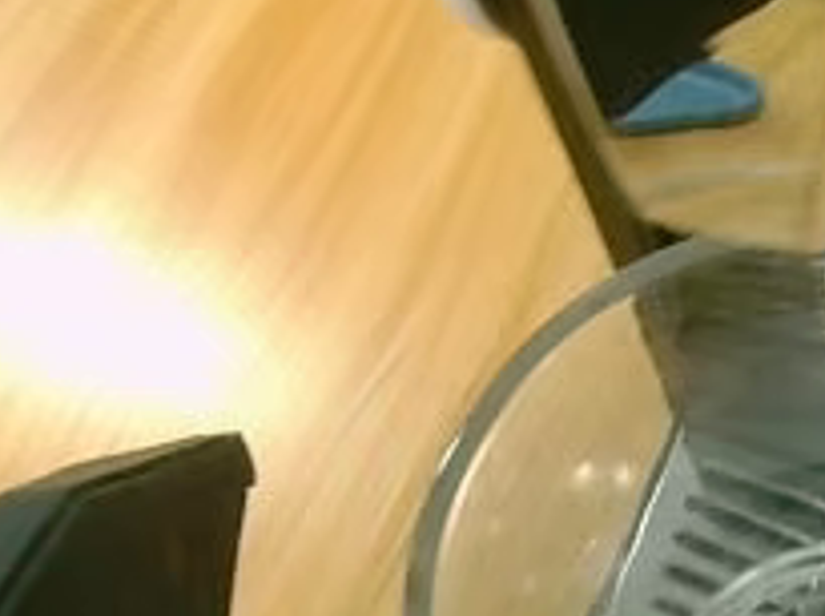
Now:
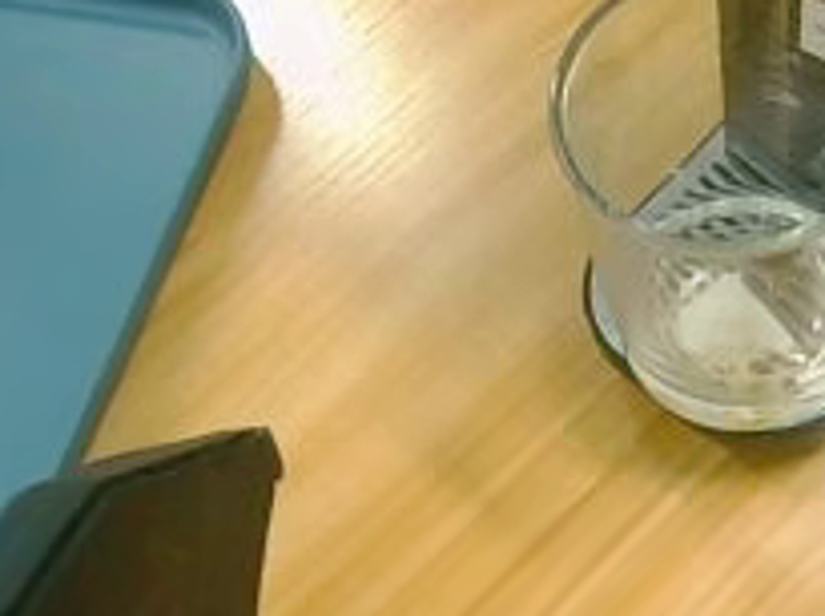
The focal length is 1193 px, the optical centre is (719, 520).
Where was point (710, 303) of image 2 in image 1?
out of view
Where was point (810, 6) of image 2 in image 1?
out of view
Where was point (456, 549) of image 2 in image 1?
out of view
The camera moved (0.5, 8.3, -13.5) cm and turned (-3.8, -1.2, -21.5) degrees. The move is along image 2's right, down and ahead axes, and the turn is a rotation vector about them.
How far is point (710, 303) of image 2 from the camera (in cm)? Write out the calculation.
Match in image 1: out of view, so can't triangulate
Depth by eye ≈ 25.2 cm
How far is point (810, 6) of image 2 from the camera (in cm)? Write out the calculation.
Match in image 1: out of view, so can't triangulate
Depth by eye ≈ 24.9 cm
